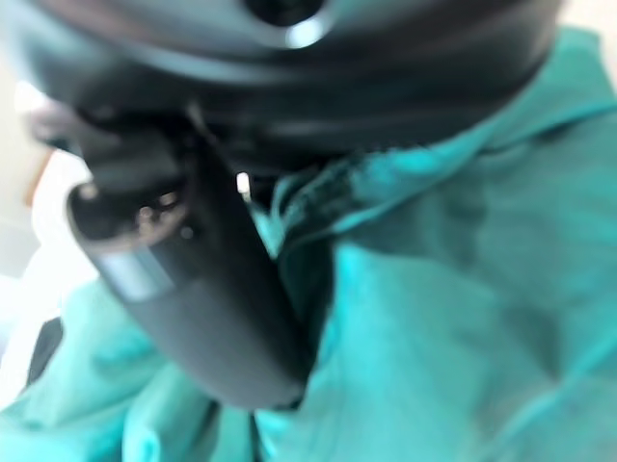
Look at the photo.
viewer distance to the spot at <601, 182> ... 0.096 m.
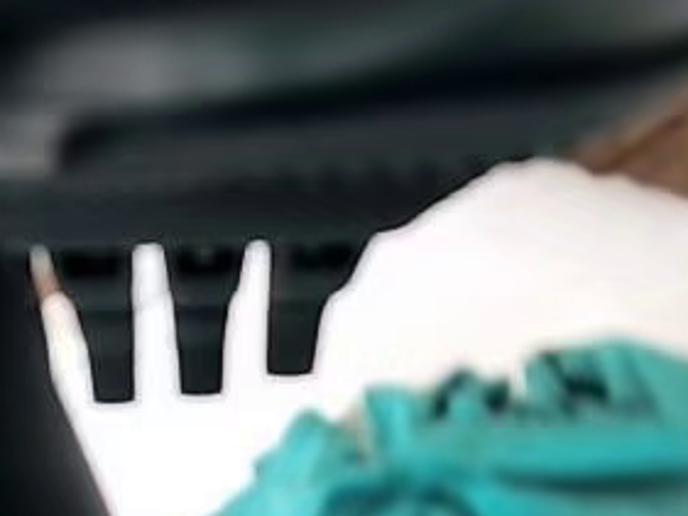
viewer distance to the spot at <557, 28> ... 0.057 m.
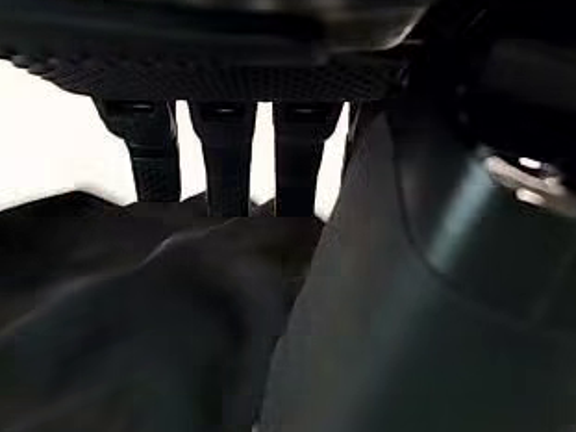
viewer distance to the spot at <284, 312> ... 0.233 m.
